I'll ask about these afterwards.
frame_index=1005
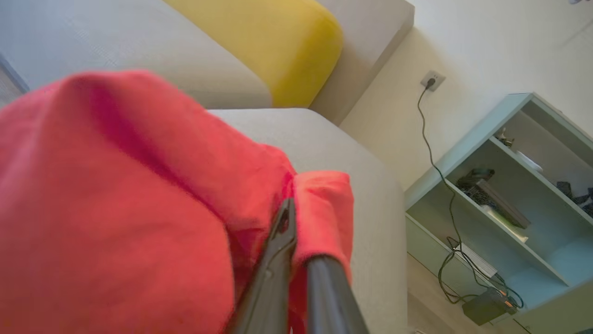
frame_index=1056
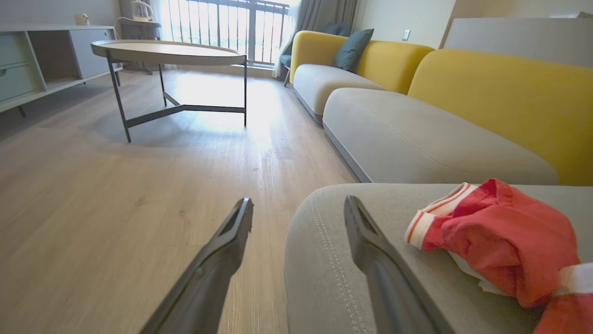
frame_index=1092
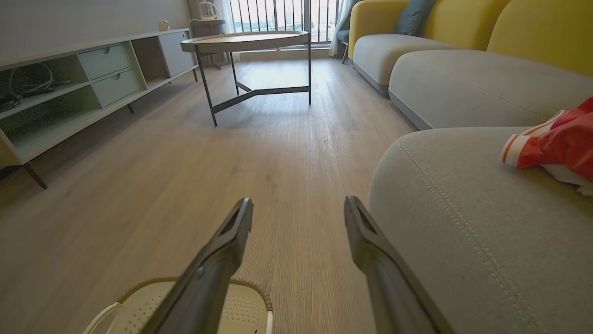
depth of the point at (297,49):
322.3cm
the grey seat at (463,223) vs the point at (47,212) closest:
The grey seat at (463,223)
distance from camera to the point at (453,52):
119.6cm
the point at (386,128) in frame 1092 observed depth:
127.4cm
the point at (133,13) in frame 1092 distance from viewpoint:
192.8cm
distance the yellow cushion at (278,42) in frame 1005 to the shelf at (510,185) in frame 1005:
118.0cm
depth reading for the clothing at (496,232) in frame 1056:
21.7cm
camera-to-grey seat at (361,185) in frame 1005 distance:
47.6cm
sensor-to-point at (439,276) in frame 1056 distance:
25.8cm
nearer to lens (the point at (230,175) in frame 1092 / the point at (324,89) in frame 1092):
The point at (230,175) in frame 1092
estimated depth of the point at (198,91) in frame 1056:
223.2cm
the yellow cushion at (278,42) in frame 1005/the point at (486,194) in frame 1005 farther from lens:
The point at (486,194) in frame 1005
